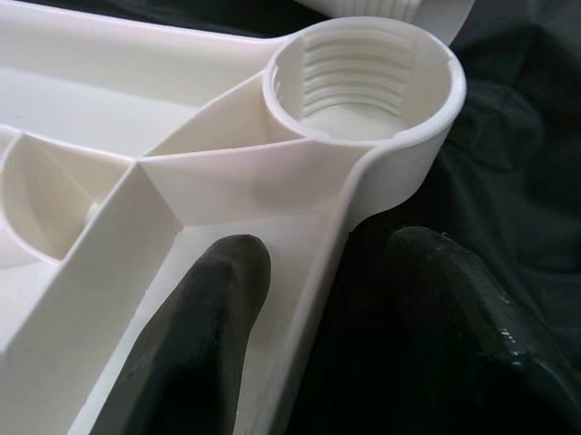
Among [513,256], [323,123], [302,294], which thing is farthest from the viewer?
[323,123]

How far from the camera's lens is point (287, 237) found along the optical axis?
11.1cm

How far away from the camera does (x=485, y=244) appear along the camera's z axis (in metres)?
0.106

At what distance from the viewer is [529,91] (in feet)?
0.426

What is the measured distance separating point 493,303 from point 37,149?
129 mm

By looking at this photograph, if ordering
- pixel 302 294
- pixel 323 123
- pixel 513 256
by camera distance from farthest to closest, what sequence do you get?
pixel 323 123, pixel 513 256, pixel 302 294

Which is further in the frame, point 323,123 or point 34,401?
point 323,123

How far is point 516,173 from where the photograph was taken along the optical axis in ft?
0.386

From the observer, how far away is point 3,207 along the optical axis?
9.9 cm

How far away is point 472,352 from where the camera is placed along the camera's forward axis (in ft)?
0.190

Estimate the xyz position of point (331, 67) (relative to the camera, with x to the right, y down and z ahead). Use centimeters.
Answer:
(1.3, -5.1, 12.5)

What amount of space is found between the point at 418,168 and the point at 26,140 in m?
0.117

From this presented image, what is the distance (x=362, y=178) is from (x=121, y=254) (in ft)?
0.225

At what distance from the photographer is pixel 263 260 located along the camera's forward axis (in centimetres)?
8.8

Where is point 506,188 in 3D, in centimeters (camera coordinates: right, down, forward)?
(6.7, -0.9, 11.5)

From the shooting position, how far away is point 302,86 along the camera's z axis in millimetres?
127

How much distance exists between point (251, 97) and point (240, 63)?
24mm

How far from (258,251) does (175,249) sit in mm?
44

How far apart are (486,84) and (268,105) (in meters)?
0.084

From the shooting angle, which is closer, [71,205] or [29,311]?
[29,311]

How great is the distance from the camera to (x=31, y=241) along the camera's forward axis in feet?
0.338

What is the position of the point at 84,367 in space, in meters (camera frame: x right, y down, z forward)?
(-0.053, 0.039, 0.094)
